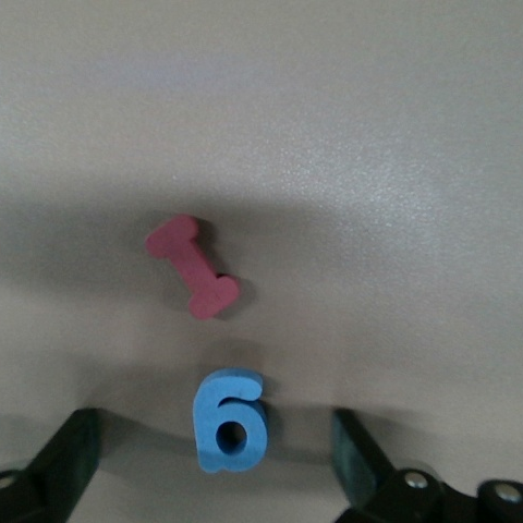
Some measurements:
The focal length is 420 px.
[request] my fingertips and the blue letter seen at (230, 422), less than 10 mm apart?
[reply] No.
